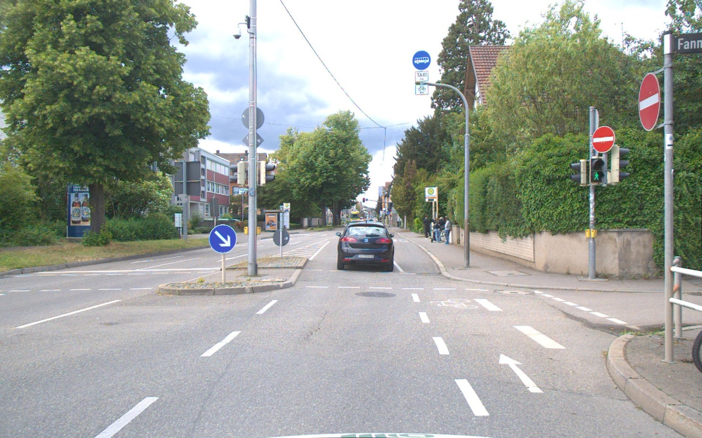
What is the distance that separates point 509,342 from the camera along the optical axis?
7470 mm

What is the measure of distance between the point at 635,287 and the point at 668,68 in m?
8.34

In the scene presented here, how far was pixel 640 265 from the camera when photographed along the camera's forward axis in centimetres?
1439

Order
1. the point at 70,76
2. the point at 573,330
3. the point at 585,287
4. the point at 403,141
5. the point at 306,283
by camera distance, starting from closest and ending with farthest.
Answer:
1. the point at 573,330
2. the point at 585,287
3. the point at 306,283
4. the point at 70,76
5. the point at 403,141

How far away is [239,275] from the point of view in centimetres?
1585

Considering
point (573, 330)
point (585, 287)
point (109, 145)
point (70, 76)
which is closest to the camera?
point (573, 330)

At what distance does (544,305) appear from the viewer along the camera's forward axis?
36.2 feet

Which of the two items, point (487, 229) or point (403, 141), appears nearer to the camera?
point (487, 229)

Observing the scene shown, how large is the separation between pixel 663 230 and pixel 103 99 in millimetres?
20635

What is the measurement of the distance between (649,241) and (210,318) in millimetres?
10786

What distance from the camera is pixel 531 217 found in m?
16.4

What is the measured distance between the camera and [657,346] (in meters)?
6.67

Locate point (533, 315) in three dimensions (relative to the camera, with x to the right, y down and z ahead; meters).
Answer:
(2.87, 1.56, 9.60)

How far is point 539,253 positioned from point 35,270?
15854 mm

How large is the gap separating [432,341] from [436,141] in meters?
70.5

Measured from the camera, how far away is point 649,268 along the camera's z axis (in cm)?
1445

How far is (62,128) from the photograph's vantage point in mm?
23919

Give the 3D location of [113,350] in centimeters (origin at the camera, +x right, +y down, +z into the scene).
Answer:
(-286, 152, 695)

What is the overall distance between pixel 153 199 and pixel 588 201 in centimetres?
3392

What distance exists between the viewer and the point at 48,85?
23.6 meters

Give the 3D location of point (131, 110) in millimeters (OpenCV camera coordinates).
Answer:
(-9493, -4244, 24892)

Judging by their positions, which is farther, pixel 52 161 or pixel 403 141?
pixel 403 141

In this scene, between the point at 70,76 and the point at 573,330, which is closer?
the point at 573,330
